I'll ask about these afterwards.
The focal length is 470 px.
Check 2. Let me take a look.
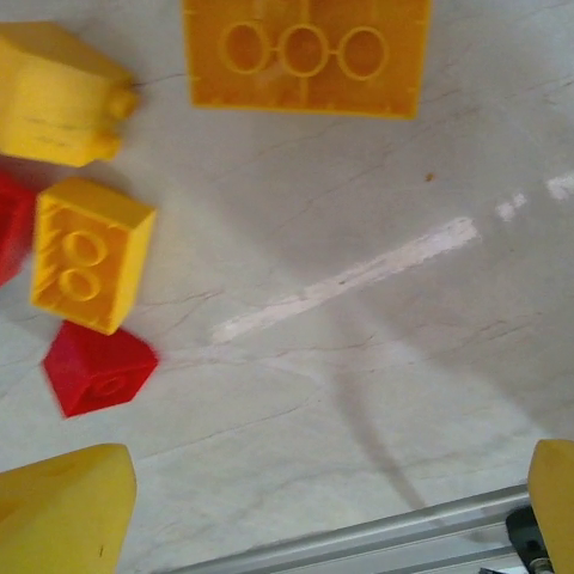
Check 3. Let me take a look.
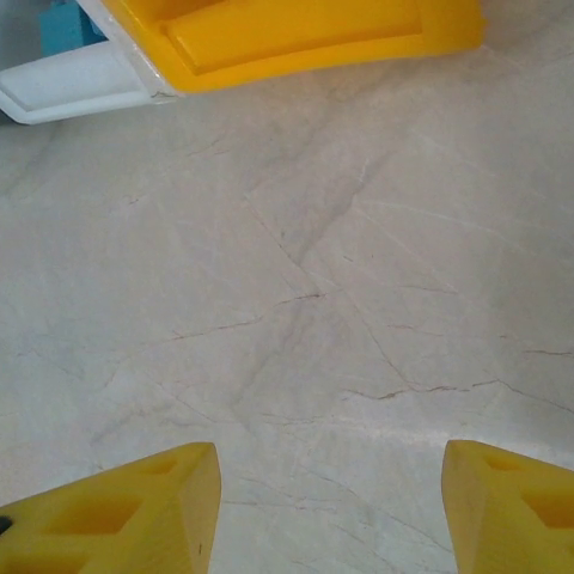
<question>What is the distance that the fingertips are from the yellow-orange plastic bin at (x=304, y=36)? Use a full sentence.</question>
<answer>Measured at the fingertips, my distance to the yellow-orange plastic bin at (x=304, y=36) is 12.3 cm.</answer>
